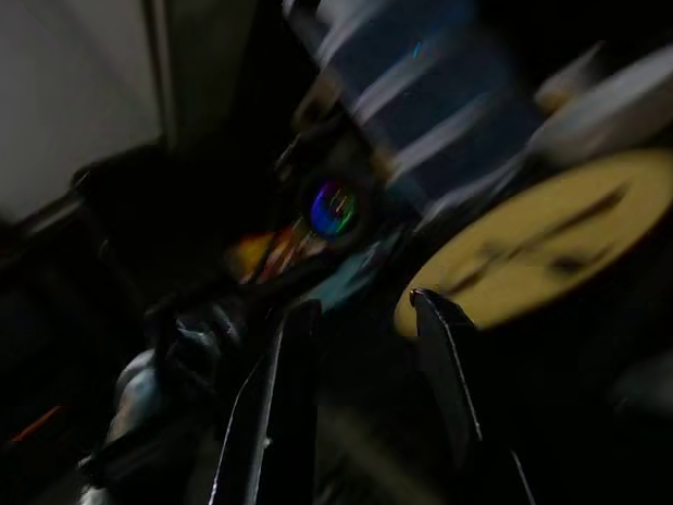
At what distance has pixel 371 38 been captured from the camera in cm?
58.3

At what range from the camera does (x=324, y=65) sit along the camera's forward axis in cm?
62.5

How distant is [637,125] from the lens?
380 millimetres

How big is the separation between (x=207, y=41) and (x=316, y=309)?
939mm

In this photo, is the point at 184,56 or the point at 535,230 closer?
the point at 535,230

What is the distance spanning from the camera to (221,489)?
0.204 ft

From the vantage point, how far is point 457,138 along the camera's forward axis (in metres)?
0.611

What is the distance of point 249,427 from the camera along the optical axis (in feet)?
0.231

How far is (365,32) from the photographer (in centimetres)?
58.1

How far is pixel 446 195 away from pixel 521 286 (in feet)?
1.175

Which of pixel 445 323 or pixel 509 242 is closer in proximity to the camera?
pixel 445 323

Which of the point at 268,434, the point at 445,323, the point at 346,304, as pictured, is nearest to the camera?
the point at 268,434

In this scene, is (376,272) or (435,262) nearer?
(435,262)

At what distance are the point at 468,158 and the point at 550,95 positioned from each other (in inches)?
5.13

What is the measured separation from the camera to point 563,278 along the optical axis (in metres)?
0.285

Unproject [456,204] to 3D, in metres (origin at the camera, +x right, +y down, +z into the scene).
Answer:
(0.176, -0.073, 0.642)

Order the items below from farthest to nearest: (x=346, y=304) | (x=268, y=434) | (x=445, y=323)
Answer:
(x=346, y=304) → (x=445, y=323) → (x=268, y=434)

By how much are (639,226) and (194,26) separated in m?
0.833

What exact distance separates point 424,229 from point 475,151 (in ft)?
0.427

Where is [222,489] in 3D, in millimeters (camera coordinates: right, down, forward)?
(-16, 33, 62)

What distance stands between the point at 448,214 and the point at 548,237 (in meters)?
0.279

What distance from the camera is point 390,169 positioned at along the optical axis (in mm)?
688

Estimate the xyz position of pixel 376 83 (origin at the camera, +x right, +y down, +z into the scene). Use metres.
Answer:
(0.056, -0.239, 0.608)
